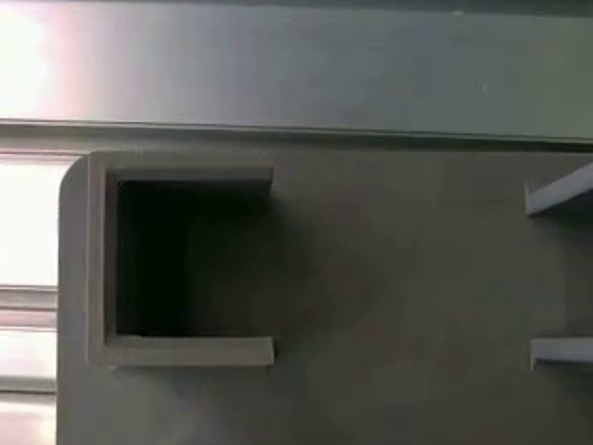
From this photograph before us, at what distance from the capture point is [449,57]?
0.186 m

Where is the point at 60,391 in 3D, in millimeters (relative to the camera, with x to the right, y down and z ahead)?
(-53, 38, 161)

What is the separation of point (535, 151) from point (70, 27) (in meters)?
0.117

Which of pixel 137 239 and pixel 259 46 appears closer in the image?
pixel 137 239

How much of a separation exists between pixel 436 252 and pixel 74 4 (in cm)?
10.5

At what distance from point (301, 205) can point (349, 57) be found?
0.040 m

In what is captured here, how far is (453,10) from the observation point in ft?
0.625

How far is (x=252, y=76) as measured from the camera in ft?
0.596

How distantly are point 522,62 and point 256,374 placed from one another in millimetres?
98

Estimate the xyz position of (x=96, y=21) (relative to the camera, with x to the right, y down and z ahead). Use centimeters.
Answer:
(-4.9, -4.9, 18.1)

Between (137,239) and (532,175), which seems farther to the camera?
(532,175)

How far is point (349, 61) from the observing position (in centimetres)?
18.4

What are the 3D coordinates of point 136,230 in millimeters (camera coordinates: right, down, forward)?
(-33, 2, 151)

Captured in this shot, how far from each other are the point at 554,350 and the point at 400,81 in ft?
0.236

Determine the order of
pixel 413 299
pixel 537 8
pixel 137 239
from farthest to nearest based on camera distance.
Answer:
pixel 537 8, pixel 413 299, pixel 137 239

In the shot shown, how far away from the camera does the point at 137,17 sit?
18.2cm

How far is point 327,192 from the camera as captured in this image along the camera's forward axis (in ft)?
0.568

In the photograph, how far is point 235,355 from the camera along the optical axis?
12.9cm

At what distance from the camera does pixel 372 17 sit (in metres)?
0.186

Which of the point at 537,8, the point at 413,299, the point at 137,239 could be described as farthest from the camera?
the point at 537,8

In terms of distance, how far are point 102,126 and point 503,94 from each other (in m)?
0.097

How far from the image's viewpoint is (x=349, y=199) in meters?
0.173

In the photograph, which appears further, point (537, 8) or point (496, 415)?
point (537, 8)
